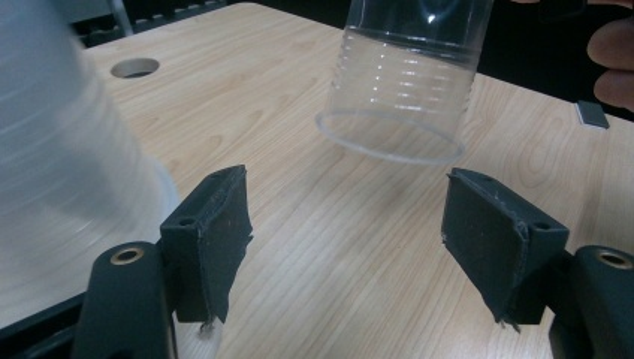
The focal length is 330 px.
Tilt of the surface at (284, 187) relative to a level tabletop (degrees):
0°
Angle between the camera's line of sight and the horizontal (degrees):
44°
